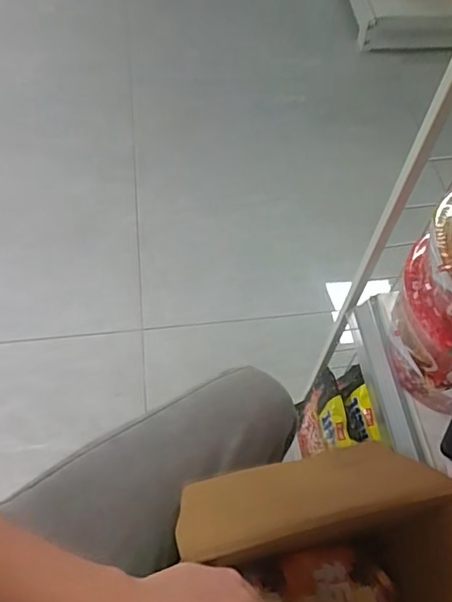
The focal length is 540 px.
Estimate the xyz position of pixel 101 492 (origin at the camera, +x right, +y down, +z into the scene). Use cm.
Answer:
(-10.8, 16.7, 48.4)

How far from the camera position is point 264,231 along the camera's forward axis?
1389 mm

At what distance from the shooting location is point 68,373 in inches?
45.56

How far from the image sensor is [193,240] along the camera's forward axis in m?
1.340

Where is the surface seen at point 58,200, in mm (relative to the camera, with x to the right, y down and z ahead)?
(-425, -257, 1431)

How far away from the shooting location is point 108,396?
3.736 feet

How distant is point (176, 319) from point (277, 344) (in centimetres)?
22.9

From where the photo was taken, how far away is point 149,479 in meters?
0.492

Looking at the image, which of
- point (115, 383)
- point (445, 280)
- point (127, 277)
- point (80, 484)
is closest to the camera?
point (445, 280)

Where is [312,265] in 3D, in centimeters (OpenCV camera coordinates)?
(21.3, -8.8, 131.7)

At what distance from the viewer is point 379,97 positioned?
1494 mm

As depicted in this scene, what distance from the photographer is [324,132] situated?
162.8 centimetres

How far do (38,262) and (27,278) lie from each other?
5.0 cm

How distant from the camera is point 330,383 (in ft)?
2.759

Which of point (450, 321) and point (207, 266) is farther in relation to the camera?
point (207, 266)

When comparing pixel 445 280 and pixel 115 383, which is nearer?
pixel 445 280

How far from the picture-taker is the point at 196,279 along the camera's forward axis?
50.10 inches

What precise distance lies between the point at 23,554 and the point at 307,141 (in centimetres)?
146.0

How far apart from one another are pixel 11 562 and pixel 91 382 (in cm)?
82.7

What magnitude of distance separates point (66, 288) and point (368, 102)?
3.188 ft

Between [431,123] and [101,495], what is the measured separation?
0.419 m

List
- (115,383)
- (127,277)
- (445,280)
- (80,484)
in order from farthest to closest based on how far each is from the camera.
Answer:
(127,277)
(115,383)
(80,484)
(445,280)

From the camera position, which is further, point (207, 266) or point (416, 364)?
point (207, 266)
